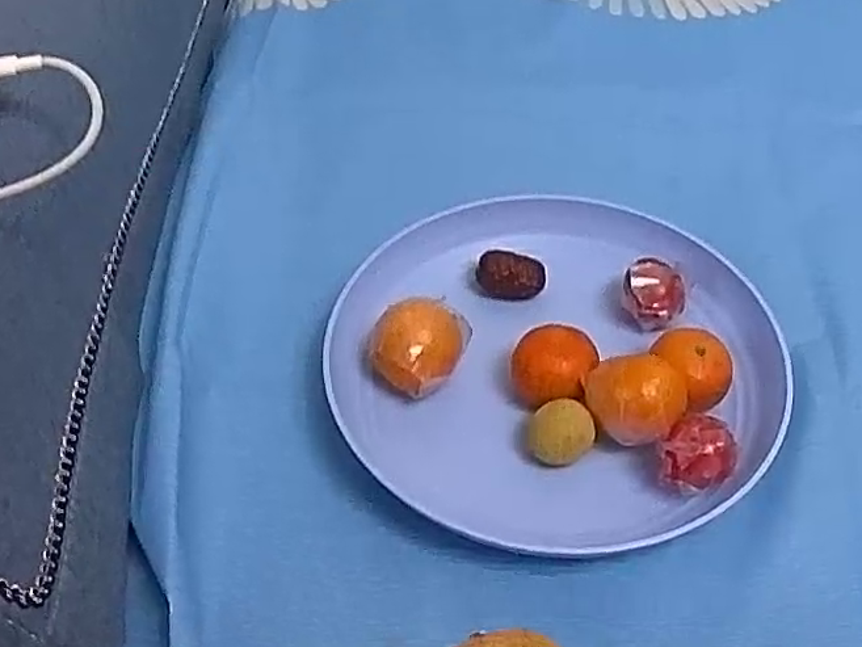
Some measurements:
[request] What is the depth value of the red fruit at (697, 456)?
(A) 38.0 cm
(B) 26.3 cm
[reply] (A)
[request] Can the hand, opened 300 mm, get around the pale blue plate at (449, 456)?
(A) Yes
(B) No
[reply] (A)
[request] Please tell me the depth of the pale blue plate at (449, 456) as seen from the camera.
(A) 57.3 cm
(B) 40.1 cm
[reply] (B)
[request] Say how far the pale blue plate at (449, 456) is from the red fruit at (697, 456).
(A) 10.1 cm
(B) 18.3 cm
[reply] (A)
